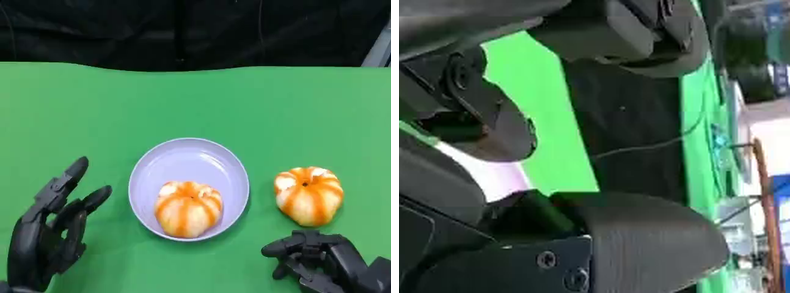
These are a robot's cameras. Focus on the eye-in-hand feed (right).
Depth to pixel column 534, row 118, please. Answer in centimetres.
Approximately 46.9 cm.
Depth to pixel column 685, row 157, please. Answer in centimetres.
Approximately 93.4 cm.
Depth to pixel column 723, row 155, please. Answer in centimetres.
Approximately 119.1 cm.
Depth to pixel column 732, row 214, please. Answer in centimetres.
Approximately 99.5 cm.
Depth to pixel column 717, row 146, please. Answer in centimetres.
Approximately 109.8 cm.
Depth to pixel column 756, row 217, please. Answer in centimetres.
Approximately 105.1 cm.
